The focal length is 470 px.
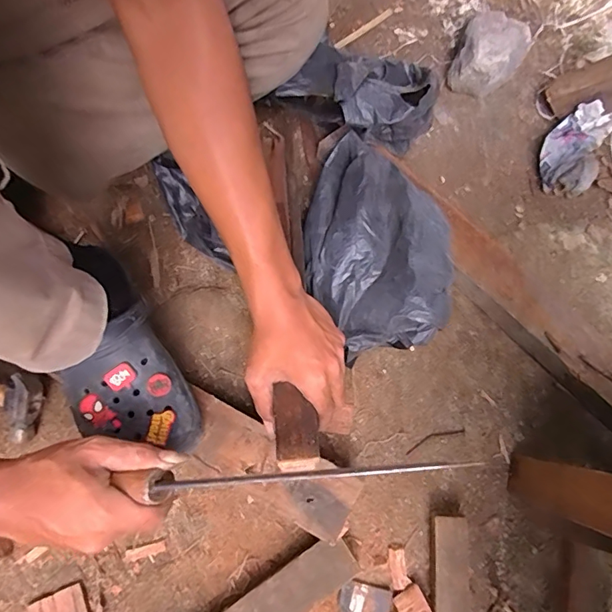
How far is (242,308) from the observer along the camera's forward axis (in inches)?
22.68

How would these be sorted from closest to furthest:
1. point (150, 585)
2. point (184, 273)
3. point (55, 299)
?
point (55, 299) → point (150, 585) → point (184, 273)

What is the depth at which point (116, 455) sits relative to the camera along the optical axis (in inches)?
14.38

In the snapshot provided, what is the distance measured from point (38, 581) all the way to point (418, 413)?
434 mm

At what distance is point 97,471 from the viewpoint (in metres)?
0.360

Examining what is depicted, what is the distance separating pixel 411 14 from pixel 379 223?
0.401 m

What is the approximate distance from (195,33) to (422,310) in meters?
0.301

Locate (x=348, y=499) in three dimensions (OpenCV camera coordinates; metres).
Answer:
(0.041, 0.184, 0.445)

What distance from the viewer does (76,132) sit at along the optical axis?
458mm

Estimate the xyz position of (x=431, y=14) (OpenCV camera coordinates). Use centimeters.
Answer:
(19.2, -44.2, 69.8)

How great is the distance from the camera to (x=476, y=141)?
2.061 feet

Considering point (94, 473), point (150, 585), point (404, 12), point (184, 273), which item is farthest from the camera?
point (404, 12)

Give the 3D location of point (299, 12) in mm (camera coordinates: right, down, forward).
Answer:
(-5, -231, 369)

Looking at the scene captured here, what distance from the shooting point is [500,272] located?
53.5cm

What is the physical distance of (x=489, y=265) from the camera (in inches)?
21.16

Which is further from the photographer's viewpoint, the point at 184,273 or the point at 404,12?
the point at 404,12

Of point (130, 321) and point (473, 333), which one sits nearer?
point (130, 321)

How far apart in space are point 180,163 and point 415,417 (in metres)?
0.363

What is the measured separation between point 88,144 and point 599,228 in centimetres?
60.3

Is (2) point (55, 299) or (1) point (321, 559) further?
(1) point (321, 559)

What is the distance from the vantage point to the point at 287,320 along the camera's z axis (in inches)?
16.42

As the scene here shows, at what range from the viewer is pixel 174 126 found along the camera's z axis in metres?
0.350

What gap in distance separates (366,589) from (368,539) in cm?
4.6
